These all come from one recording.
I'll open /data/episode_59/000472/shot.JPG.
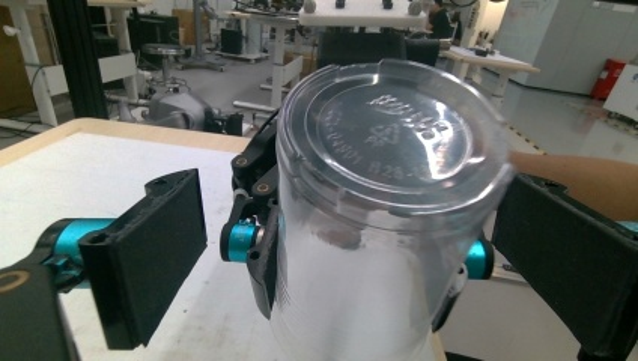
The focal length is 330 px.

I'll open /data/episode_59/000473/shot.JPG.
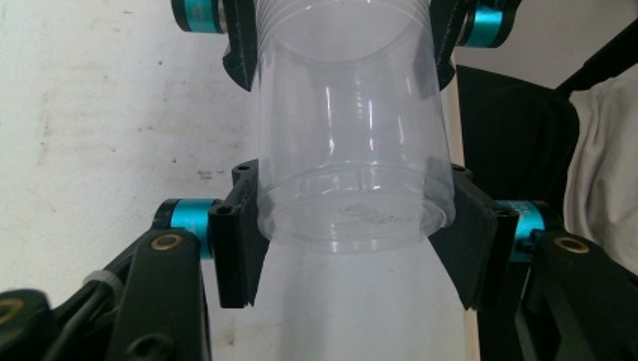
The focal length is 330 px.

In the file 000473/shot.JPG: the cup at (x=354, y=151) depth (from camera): 0.08 metres
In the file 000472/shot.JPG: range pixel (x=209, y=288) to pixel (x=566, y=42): 5.74 metres
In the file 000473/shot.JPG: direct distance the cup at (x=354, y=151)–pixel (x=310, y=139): 0.01 metres
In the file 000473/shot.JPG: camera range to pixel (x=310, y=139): 0.08 metres
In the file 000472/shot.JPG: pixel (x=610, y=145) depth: 3.16 metres
